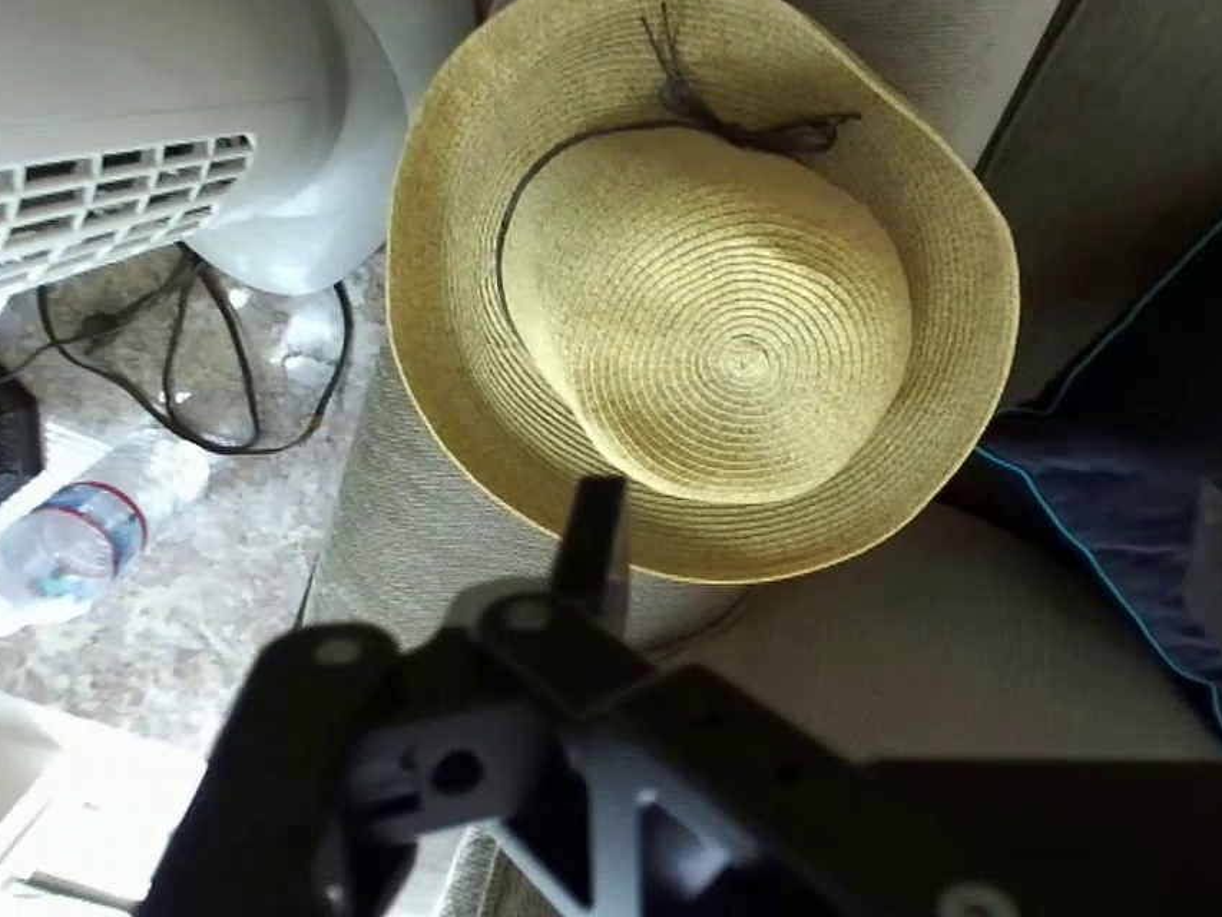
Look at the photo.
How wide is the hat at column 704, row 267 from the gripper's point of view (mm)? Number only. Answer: 321
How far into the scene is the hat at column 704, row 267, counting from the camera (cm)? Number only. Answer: 43.7
